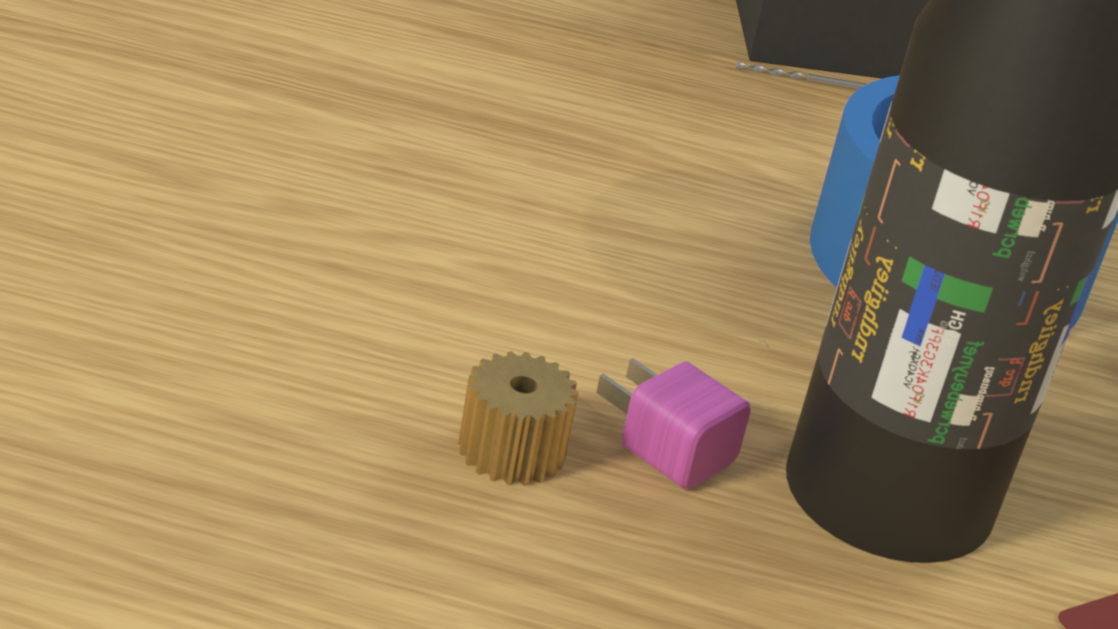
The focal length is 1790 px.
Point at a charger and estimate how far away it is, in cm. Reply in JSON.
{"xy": [679, 421], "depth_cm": 48.0}
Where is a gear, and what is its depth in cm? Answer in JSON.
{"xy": [517, 417], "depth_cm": 46.8}
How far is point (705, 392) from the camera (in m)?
0.490
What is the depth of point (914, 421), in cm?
45.4
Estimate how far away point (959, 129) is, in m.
0.413
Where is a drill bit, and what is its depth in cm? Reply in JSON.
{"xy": [802, 76], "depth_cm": 70.8}
